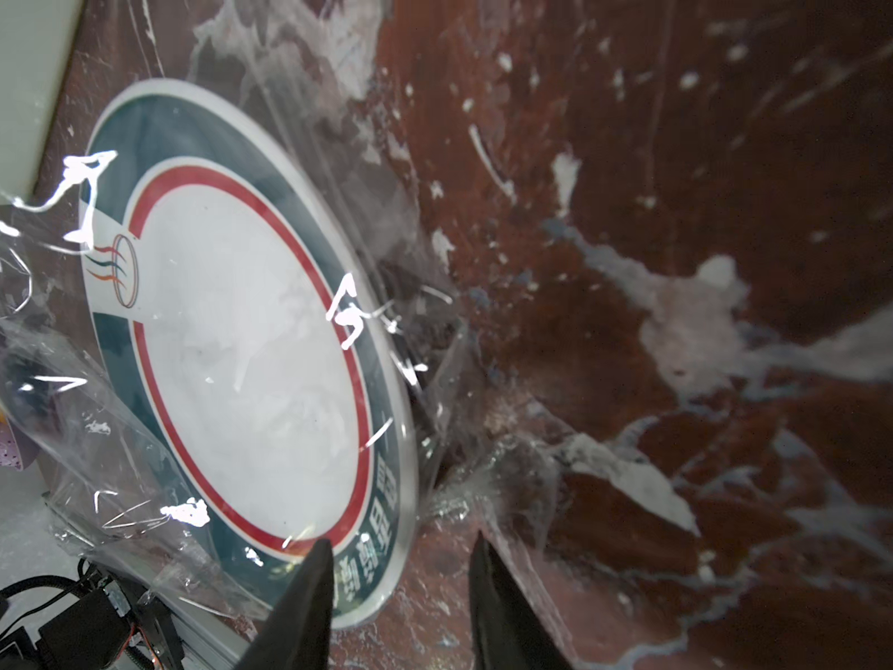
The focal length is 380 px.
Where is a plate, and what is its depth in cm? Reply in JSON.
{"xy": [218, 265], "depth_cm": 13.1}
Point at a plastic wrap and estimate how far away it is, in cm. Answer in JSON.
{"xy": [207, 468], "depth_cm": 18.2}
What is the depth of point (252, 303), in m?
0.126
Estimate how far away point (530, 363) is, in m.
0.086
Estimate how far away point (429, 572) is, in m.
0.125
